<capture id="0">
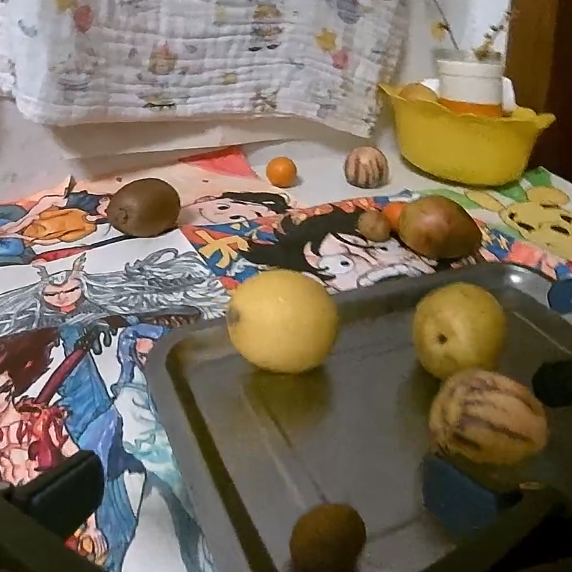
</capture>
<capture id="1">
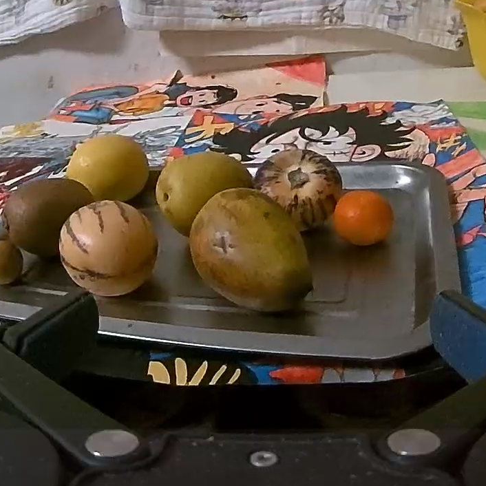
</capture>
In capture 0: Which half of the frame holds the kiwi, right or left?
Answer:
left
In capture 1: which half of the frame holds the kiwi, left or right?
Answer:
left
